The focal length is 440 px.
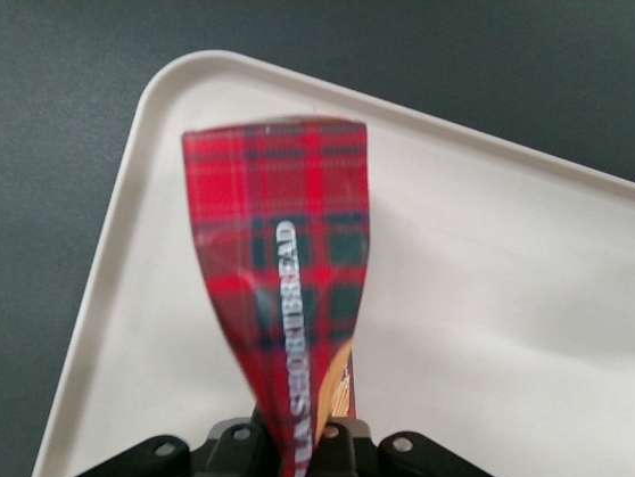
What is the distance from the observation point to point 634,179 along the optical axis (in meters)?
0.228

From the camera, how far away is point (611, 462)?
0.717 feet

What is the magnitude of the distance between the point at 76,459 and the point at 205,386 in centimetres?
6.3

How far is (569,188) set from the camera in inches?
8.72

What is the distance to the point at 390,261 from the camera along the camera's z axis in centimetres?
21.0

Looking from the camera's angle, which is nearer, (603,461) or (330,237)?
(330,237)

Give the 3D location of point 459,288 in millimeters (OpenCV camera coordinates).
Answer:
(69, 25, 213)

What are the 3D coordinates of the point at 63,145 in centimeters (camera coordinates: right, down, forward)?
(-11.2, -4.1, 19.6)

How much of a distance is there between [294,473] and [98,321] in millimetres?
136

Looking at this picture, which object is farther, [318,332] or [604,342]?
[604,342]

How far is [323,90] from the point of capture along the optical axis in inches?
8.14

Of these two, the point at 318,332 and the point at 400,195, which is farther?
the point at 400,195

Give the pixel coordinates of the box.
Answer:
(289, 281)

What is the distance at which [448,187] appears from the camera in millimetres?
215

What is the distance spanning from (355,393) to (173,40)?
18.3cm

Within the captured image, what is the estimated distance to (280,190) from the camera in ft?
0.305

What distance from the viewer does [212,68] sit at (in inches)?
8.03

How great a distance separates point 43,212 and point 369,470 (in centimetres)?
17.3
